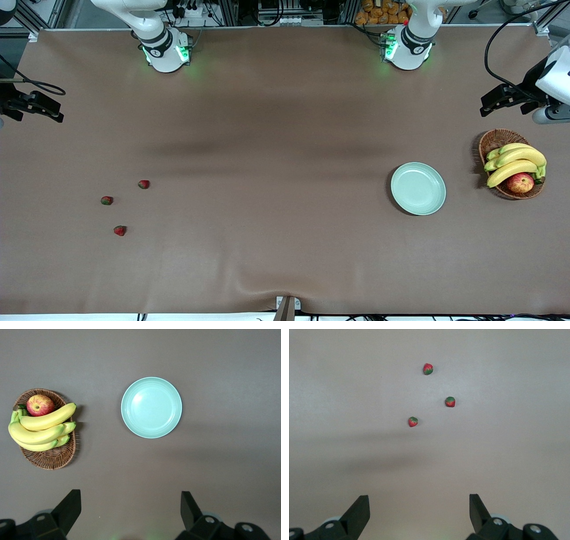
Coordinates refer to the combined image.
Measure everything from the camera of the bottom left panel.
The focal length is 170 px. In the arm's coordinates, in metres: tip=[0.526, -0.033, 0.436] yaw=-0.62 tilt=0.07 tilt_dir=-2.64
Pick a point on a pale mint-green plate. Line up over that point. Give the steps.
Pale mint-green plate: at (151, 407)
Where the gripper would land: (142, 436)
Offset right in the picture ≈ 0.031 m
Offset up in the picture ≈ 0.093 m
Picture right, in the arm's axes = (cos(yaw), sin(yaw)) = (cos(-0.62), sin(-0.62)) = (0.814, -0.581)
Picture up, in the arm's axes = (-sin(yaw), cos(yaw)) = (0.581, 0.814)
Move = offset right * picture right + offset up * picture up = 0.031 * (0.814, -0.581) + 0.093 * (0.581, 0.814) = (0.079, 0.058) m
New position = tip + move = (0.526, -0.033) + (0.079, 0.058) = (0.605, 0.025) m
Distance to move = sqrt(0.079^2 + 0.058^2) = 0.098 m
Lined up before the move (within 0.02 m)? 0.098 >= 0.02, so no
